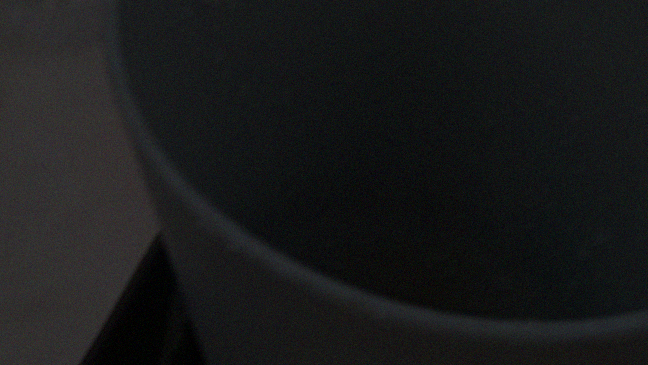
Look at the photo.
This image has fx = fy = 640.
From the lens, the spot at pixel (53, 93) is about three hundred sixty-one millimetres away.
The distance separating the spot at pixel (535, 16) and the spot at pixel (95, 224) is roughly two hundred twenty-nine millimetres.
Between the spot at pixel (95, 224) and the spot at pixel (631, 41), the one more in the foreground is the spot at pixel (631, 41).
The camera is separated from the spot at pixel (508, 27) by one hundred five millimetres.
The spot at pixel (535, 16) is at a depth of one hundred four millimetres.
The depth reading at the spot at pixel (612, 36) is ninety-eight millimetres.
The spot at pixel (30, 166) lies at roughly three hundred ten millimetres from the camera.
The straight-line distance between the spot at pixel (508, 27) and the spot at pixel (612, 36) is sixteen millimetres.
